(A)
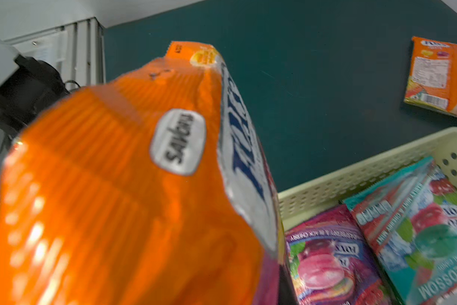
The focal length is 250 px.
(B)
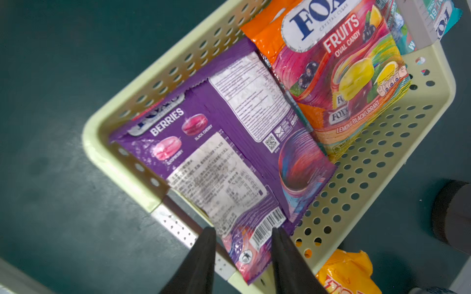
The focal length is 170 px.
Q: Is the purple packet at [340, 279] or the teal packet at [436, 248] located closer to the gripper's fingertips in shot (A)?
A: the purple packet
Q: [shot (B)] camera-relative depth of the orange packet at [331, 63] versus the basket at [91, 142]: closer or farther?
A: farther
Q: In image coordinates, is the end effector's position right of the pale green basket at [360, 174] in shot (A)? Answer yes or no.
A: no
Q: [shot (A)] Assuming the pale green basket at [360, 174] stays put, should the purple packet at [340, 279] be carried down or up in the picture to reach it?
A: up
